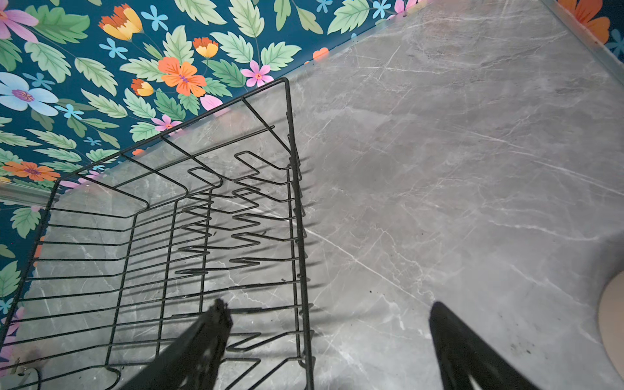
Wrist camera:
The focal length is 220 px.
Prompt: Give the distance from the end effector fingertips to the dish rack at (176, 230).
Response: 40.9 cm

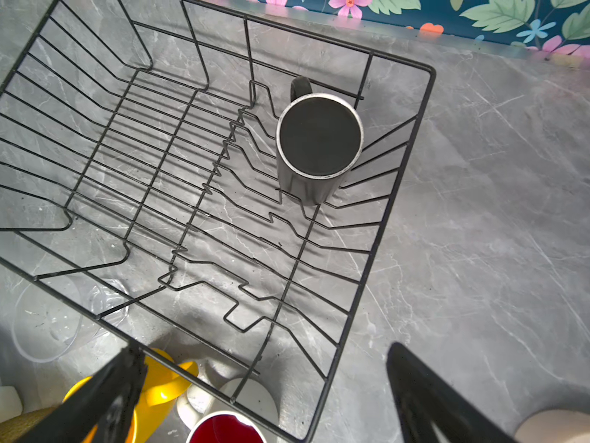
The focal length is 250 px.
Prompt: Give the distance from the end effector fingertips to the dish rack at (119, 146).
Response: 40.0 cm

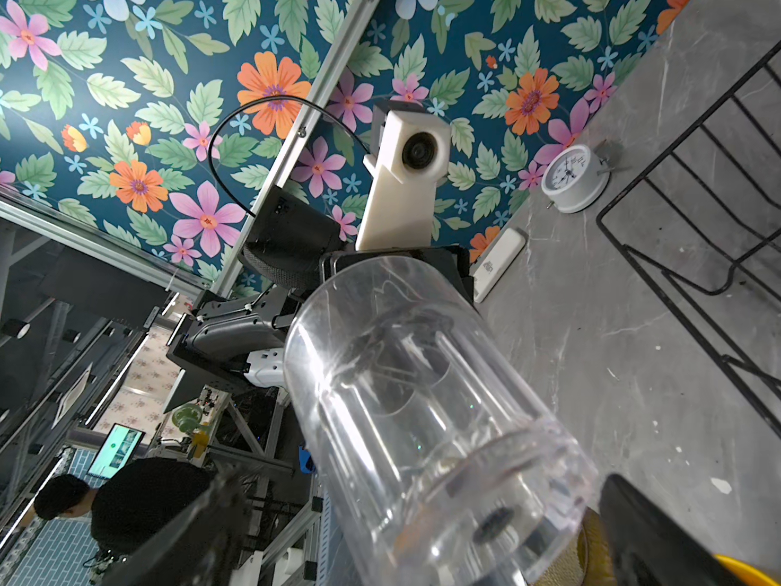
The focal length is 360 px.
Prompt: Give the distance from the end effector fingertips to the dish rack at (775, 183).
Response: 43.7 cm

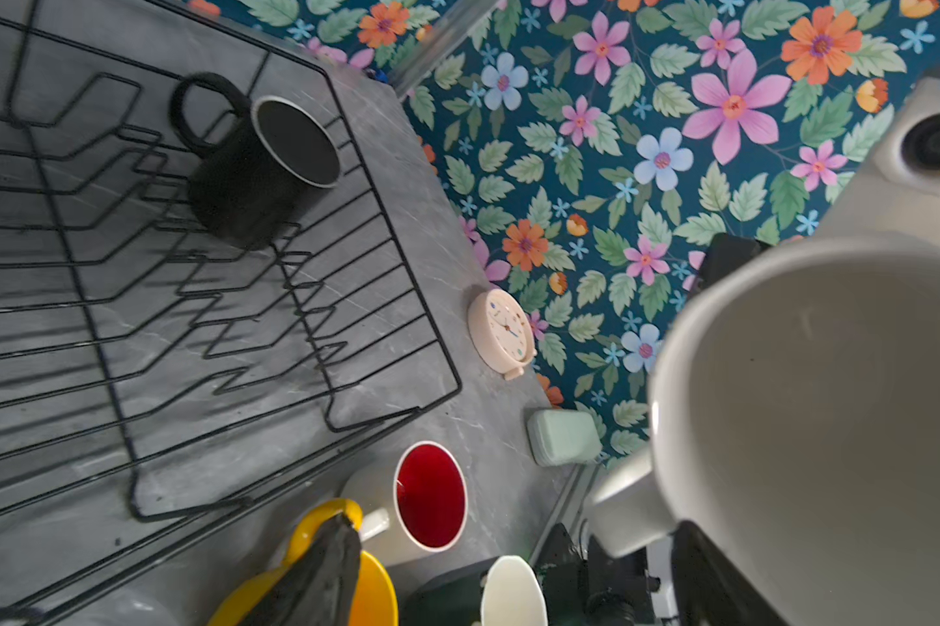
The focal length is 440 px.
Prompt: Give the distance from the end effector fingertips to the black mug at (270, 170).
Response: 32.6 cm

